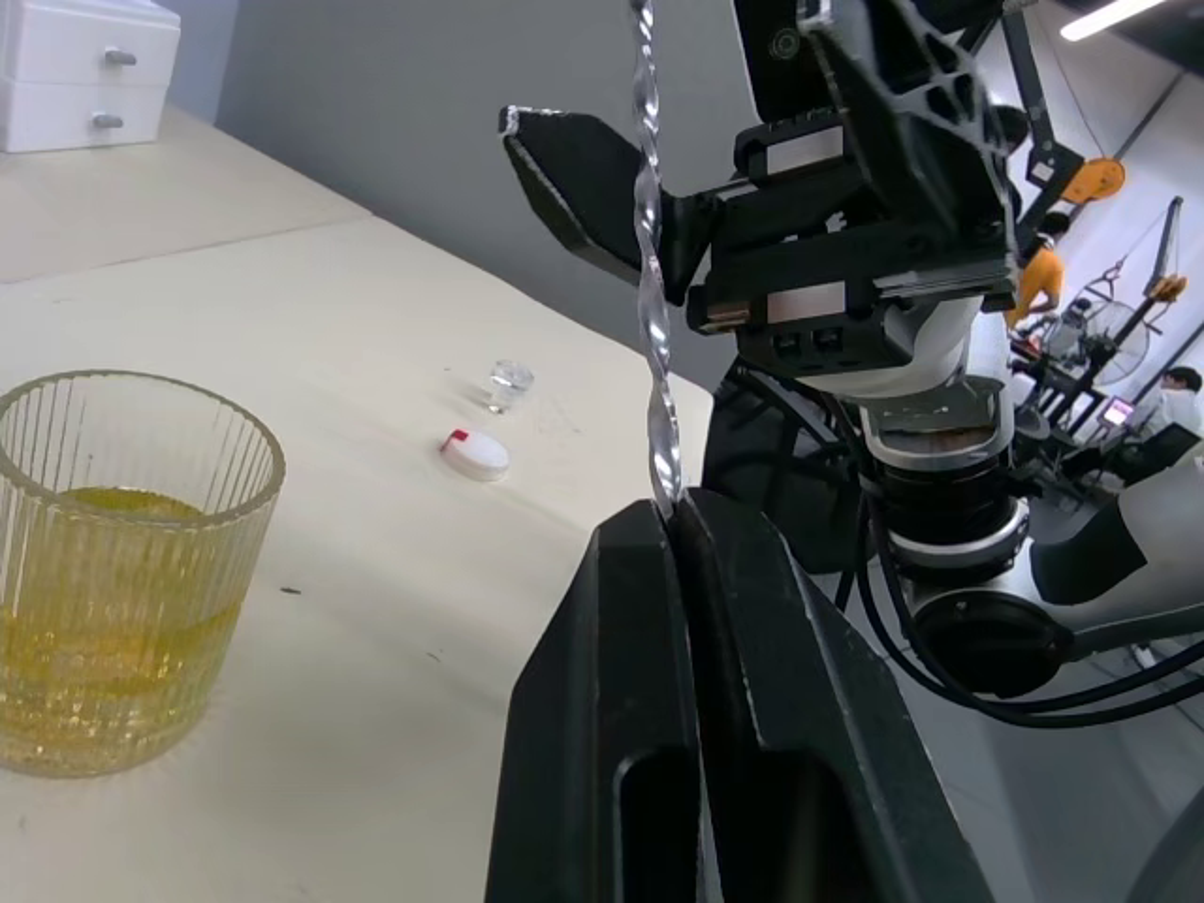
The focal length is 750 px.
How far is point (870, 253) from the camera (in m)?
0.16
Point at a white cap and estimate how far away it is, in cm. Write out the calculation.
Position in the image: (475, 452)
Opposite edges: (447, 440), (507, 470)
Apparent span = √((507 - 447)² + (470 - 440)²) = 67 px
True span ≈ 3.9 cm
Depth = focal length × true span / apparent span = 750 × 3.9 / 67 = 43.7 cm
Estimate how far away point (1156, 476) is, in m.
0.31
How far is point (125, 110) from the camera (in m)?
0.56
